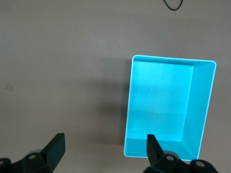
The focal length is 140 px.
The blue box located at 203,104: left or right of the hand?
right

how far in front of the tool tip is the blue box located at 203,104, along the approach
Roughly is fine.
26 centimeters

